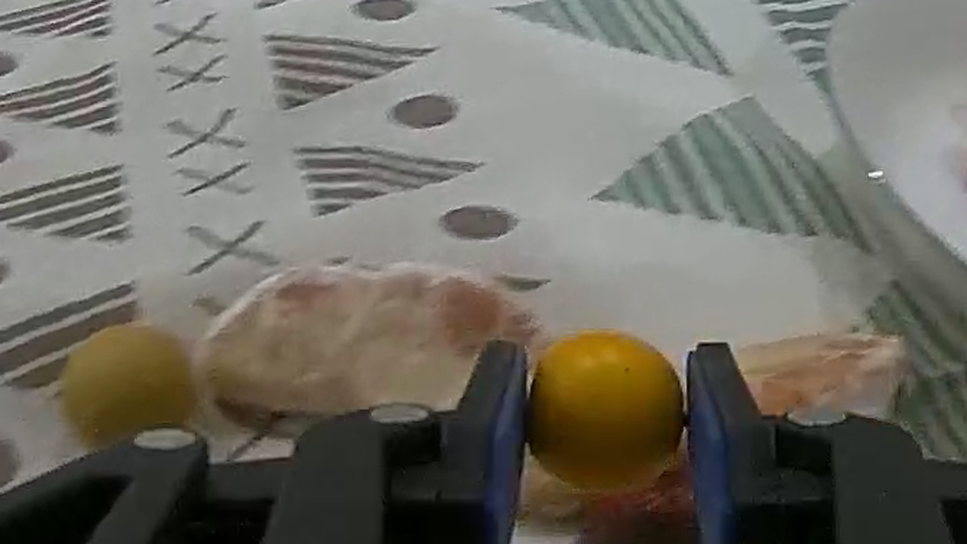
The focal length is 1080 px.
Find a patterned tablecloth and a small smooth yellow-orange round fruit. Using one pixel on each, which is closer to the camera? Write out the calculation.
Patterned tablecloth: at (336, 47), depth ≈ 31.1 cm
Small smooth yellow-orange round fruit: at (606, 408), depth ≈ 13.5 cm
Compare the depths: 13.5 < 31.1
Answer: small smooth yellow-orange round fruit
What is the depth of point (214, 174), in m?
0.259
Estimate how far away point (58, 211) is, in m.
0.234
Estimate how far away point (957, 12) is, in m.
0.362
